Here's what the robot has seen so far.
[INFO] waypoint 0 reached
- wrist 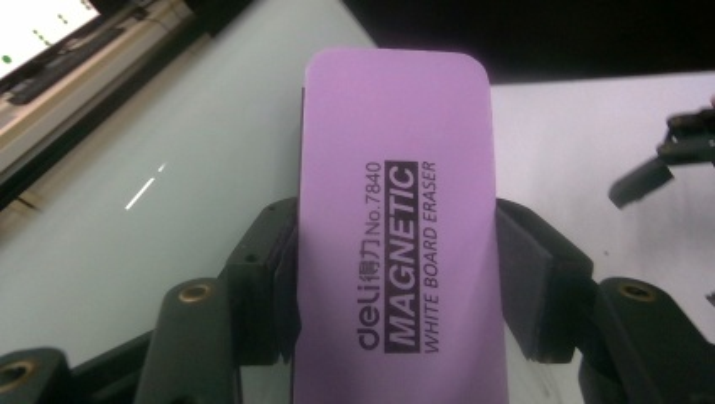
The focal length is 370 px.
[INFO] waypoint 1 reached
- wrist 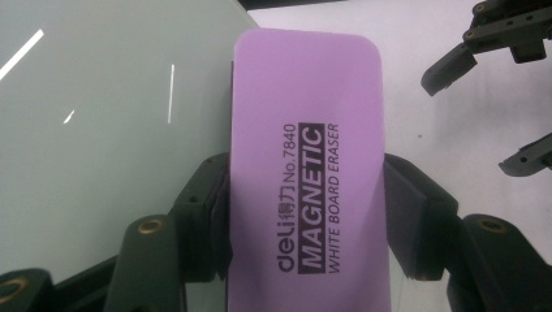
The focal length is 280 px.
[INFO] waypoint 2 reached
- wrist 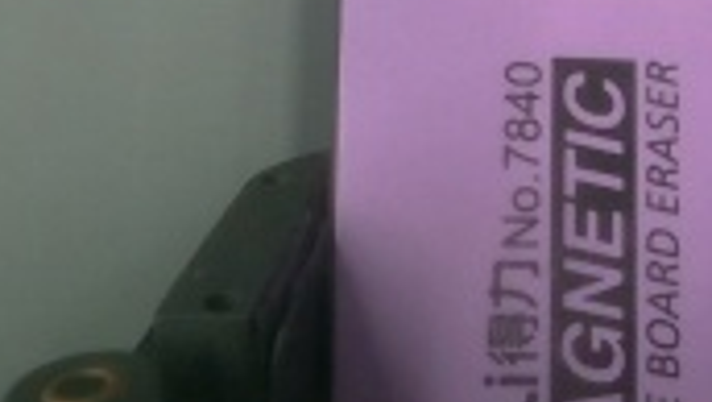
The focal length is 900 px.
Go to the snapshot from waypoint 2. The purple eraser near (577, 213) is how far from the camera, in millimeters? 77 millimetres.
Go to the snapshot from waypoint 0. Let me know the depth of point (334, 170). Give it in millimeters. 80 millimetres.
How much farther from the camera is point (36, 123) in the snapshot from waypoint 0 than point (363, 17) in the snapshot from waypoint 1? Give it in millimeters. 593 millimetres.
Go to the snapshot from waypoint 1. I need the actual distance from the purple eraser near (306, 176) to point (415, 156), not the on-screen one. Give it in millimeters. 216 millimetres.
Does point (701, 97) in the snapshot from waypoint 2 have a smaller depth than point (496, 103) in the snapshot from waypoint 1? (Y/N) Y.
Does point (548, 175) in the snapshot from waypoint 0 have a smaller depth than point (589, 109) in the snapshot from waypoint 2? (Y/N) N.
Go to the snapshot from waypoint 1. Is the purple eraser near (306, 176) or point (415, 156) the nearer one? The purple eraser near (306, 176).
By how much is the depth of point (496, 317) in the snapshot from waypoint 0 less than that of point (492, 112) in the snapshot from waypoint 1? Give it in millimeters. 178 millimetres.
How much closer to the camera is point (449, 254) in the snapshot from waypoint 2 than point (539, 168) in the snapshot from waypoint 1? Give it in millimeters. 85 millimetres.
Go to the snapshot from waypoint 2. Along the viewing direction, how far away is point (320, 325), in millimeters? 77 millimetres.
